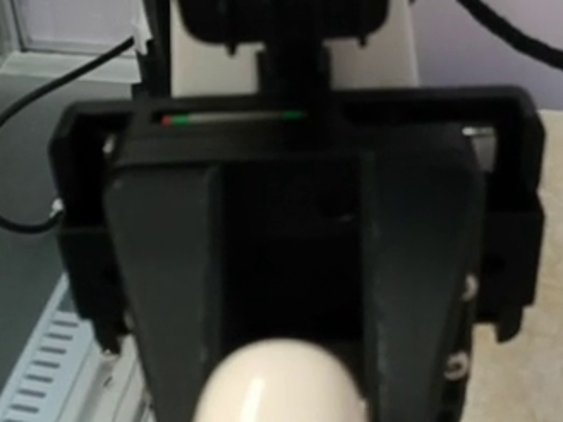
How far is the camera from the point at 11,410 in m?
0.480

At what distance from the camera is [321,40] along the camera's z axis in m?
0.140

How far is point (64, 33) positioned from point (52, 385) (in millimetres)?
397

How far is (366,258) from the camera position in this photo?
0.475 ft

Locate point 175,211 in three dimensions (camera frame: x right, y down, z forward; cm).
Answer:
(-1.8, 0.0, 15.1)

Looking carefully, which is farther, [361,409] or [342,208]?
[342,208]

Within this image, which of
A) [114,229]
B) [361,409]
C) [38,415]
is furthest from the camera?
[38,415]

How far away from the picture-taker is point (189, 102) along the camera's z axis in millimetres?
179

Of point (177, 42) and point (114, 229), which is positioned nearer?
point (114, 229)

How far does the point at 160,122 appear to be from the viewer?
0.584 ft

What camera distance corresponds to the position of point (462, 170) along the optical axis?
152 millimetres

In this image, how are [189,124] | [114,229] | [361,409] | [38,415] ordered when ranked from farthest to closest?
[38,415] > [189,124] > [114,229] > [361,409]

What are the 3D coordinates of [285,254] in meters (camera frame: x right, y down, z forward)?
(0.001, 0.009, 0.179)

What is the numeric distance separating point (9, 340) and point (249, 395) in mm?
446

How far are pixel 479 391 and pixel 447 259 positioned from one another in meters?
0.359

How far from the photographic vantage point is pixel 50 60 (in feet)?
2.526

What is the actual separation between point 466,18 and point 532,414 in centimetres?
35.2

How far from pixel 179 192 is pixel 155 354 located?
3.1 cm

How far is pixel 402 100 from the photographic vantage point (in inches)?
6.93

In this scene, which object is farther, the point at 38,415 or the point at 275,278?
the point at 38,415

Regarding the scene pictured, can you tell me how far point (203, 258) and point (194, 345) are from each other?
0.052ft

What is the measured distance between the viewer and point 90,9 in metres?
0.762

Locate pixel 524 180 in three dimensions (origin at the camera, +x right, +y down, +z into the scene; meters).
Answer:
(0.050, -0.006, 0.175)
